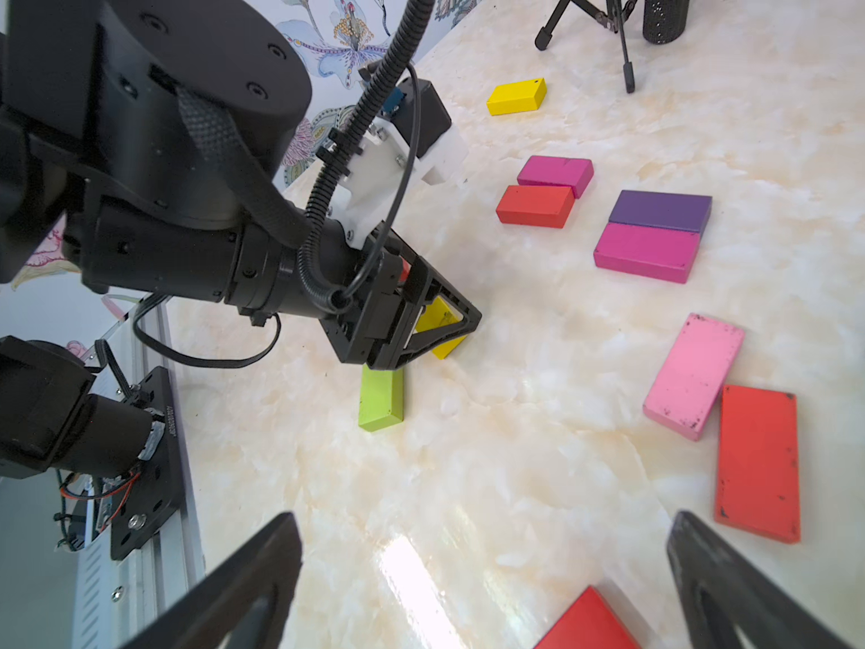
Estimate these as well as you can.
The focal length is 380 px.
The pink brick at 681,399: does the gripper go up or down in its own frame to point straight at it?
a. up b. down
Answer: b.
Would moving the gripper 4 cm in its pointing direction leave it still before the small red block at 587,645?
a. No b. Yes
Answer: a.
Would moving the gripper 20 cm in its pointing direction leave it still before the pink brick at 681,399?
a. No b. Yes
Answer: a.
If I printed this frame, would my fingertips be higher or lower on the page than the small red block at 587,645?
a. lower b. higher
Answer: b.
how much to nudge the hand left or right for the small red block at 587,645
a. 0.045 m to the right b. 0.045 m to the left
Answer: a.
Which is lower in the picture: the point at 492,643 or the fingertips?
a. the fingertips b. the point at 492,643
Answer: b.
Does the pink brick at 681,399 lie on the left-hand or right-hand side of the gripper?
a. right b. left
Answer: a.
